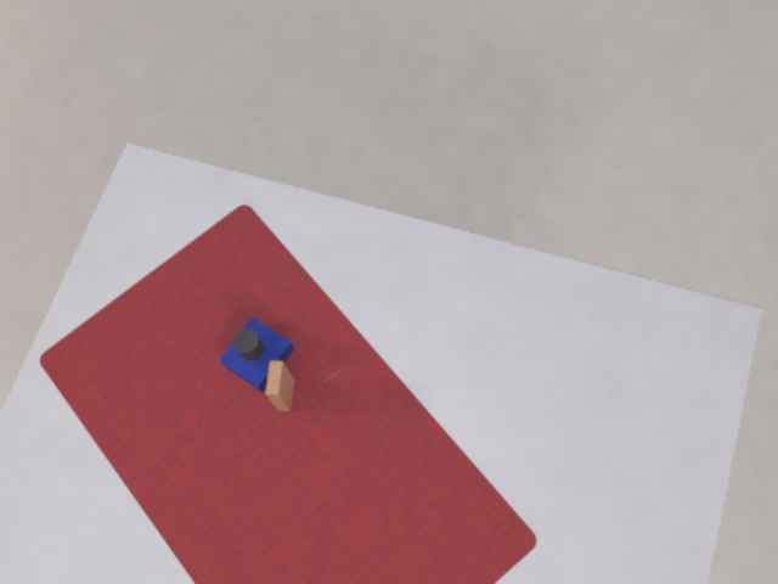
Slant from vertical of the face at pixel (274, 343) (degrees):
90
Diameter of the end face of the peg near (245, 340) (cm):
2.8
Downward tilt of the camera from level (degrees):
69
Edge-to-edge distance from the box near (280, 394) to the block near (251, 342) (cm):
0.9
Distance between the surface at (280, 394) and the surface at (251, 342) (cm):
7.2
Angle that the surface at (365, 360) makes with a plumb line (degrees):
90
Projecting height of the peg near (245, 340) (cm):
3.0
